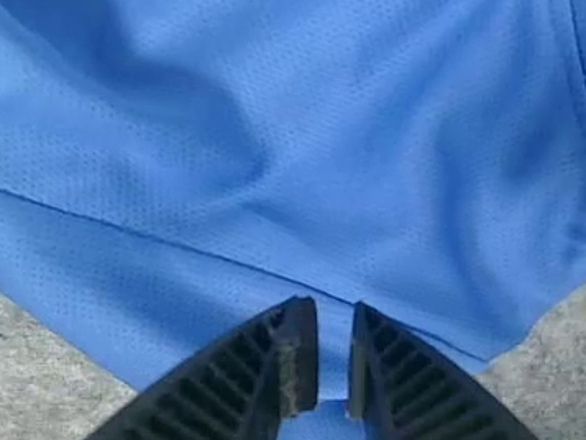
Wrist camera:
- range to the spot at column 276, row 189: 17.3 cm
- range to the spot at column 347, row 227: 17.5 cm
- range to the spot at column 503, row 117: 16.0 cm
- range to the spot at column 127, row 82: 16.6 cm
